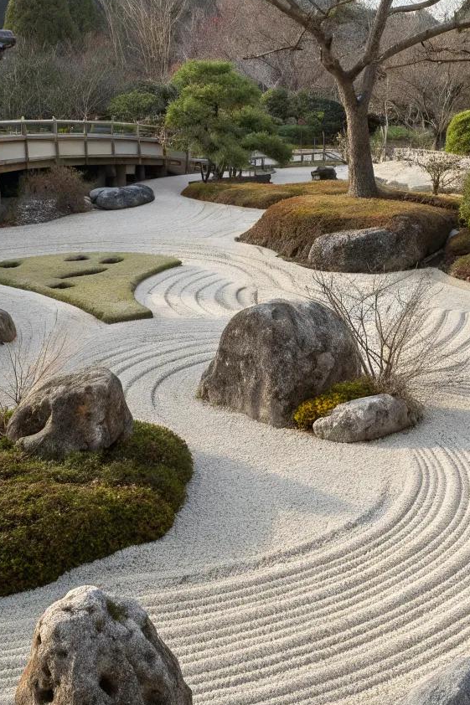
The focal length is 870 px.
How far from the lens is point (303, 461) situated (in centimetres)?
685

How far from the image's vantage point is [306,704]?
4181 millimetres

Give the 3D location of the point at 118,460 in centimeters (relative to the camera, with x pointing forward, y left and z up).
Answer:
(629, 82, -76)

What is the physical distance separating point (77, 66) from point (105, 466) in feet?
83.6

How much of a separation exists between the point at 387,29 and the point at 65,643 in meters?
33.0

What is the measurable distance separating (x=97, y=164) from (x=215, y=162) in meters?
2.98

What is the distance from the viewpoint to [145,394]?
831 cm

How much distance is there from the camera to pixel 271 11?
33.7m

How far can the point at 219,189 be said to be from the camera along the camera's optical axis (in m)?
20.7

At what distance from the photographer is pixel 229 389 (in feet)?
26.0

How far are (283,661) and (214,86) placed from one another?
62.1 ft

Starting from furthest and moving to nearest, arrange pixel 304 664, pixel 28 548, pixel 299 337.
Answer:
pixel 299 337
pixel 28 548
pixel 304 664

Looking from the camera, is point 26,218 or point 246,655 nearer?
point 246,655

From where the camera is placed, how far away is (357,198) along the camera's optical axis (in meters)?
16.2

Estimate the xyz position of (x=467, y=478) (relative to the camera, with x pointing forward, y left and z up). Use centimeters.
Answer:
(654, -175, -94)

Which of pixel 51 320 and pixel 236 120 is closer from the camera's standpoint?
pixel 51 320

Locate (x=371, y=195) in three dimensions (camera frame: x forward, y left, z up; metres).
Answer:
(17.12, -2.73, 3.15)

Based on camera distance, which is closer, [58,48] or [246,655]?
[246,655]

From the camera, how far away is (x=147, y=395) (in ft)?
27.2

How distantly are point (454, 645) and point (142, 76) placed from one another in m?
34.6

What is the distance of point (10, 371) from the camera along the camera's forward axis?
892cm

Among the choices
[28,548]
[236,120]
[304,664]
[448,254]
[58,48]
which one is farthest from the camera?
[58,48]

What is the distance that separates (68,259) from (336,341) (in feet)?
26.3
